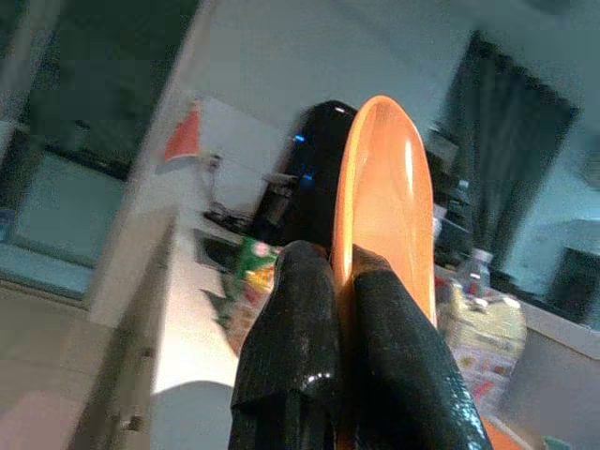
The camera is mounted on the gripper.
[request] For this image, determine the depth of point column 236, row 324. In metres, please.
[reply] Depth: 0.55 m.
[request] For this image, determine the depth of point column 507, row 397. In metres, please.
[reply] Depth: 0.60 m.
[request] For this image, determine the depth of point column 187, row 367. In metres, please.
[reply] Depth: 0.47 m.
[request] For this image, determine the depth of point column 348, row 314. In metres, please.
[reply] Depth: 0.07 m.
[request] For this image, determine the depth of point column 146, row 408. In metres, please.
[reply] Depth: 0.39 m.
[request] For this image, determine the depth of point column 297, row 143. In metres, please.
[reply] Depth: 0.85 m.
